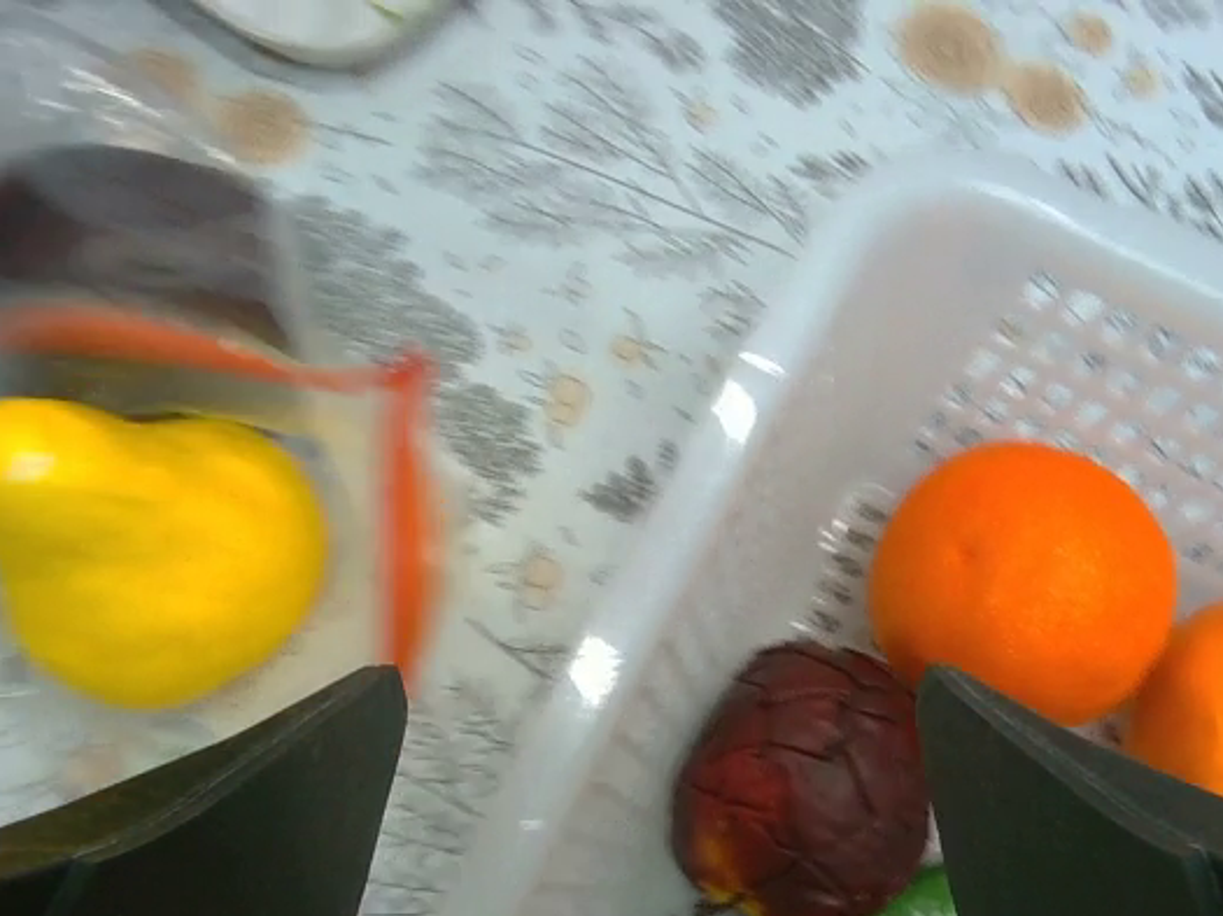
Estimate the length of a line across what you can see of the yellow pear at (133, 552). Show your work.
Real size ≈ 6.4 cm
Edges: (116, 706), (148, 423)
Size in pixels = √((148 − 116)² + (706 − 423)²) = 285 px
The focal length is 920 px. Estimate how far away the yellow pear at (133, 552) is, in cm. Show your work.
Distance from the camera = focal length × real size ÷ size in pixels = 920 × 6.4 ÷ 285 = 20.7 cm
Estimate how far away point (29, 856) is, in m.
0.072
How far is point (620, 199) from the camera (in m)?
0.311
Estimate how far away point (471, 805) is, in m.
0.259
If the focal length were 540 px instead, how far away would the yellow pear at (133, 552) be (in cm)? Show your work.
Distance from the camera = focal length × real size ÷ size in pixels = 540 × 6.4 ÷ 285 = 12.1 cm
